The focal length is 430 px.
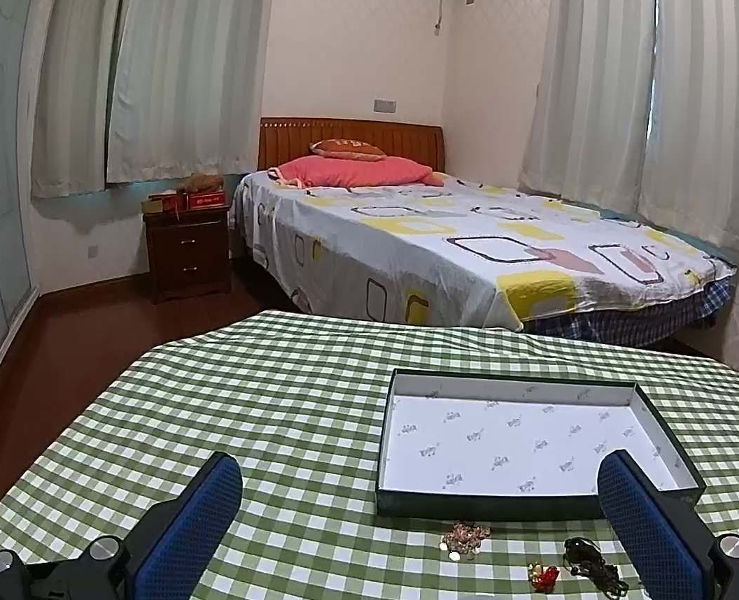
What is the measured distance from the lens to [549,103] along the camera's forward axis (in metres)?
2.057

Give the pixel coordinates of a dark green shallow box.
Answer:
(495, 505)

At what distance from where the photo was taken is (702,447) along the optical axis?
1.315 feet

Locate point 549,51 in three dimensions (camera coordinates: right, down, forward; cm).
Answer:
(93.4, -140.6, 195.1)

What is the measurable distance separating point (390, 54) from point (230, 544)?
3077mm

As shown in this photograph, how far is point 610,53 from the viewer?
165.9 cm

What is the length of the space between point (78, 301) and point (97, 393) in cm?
110.2

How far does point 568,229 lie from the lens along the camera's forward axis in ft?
4.655

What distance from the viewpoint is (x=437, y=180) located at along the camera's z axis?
99.27 inches

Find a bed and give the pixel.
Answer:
[463, 256]

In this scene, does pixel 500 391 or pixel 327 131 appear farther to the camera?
pixel 327 131

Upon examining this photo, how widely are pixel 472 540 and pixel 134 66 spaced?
99.93 inches

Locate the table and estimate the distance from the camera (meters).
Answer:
(281, 389), 0.538 meters

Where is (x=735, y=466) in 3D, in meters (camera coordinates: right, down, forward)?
(0.446, 0.199, 0.358)

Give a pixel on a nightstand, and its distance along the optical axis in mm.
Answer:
(188, 252), 2127 mm

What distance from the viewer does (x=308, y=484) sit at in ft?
1.255

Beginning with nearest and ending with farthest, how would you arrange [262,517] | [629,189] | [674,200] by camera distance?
[262,517] < [674,200] < [629,189]

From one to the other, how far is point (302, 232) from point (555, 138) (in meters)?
1.508

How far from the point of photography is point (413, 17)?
8.636 feet

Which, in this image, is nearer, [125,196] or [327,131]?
[125,196]

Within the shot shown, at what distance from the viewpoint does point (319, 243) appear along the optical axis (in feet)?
4.633
